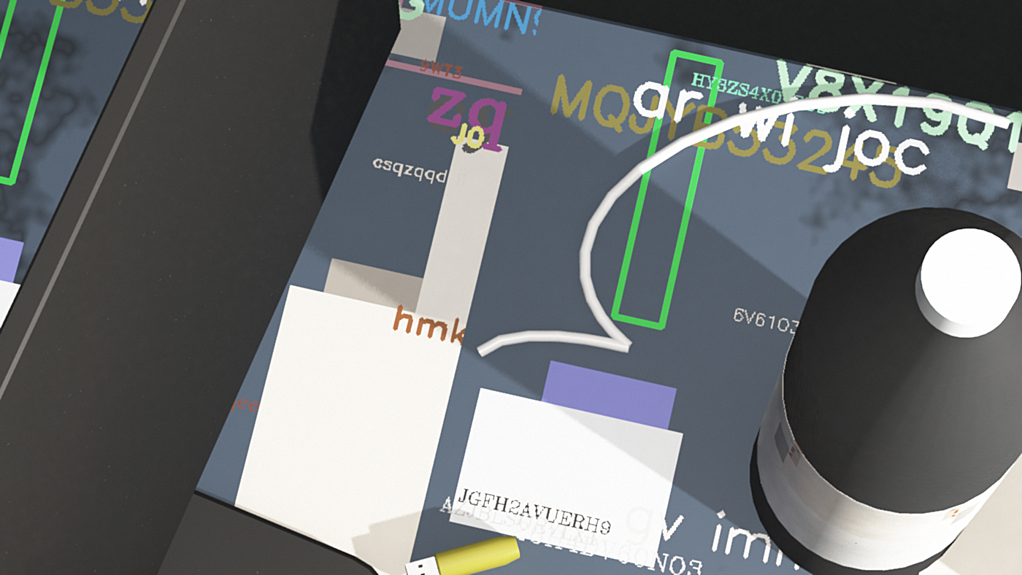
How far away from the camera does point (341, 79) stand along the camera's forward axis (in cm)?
119.2

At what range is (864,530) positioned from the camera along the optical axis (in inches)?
47.30

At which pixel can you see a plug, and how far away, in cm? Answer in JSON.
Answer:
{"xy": [468, 558], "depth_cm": 130.0}

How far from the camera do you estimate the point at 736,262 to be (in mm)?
1344

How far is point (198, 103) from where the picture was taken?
3.186 ft

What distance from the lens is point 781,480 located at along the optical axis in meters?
1.230

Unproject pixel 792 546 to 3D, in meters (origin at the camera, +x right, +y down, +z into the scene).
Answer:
(0.108, 0.099, 1.292)

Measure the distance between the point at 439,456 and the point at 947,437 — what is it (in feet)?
0.986

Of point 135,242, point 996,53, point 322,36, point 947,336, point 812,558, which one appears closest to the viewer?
point 135,242

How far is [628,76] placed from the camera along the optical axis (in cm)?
136.2

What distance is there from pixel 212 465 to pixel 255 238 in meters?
0.194

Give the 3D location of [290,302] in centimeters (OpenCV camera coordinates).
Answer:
(-8.7, 0.6, 133.9)

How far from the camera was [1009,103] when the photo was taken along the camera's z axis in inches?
82.37

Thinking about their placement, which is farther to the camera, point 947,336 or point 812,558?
point 812,558

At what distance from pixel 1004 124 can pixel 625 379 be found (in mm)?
185

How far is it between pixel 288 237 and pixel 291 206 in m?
0.023

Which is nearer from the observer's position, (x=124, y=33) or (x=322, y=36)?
(x=322, y=36)

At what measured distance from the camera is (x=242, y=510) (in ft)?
4.295
